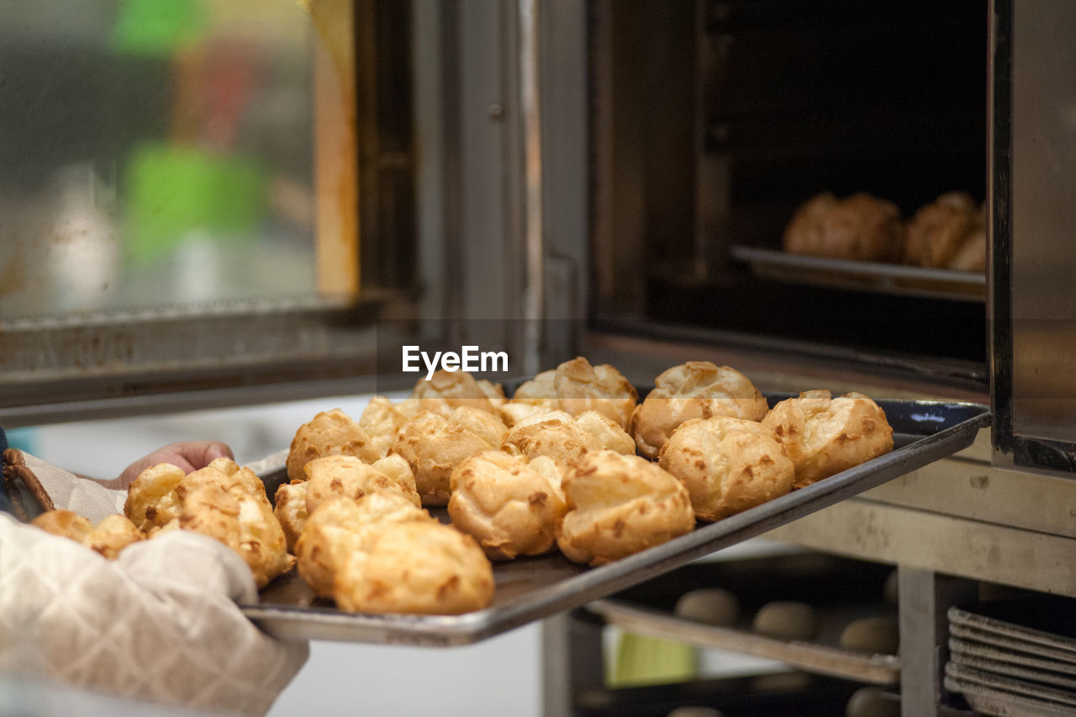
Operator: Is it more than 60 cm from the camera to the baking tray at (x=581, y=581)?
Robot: yes
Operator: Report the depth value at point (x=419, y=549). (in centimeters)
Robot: ~85.8 cm
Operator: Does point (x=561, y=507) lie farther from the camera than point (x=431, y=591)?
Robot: yes
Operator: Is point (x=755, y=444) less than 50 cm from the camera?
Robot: no
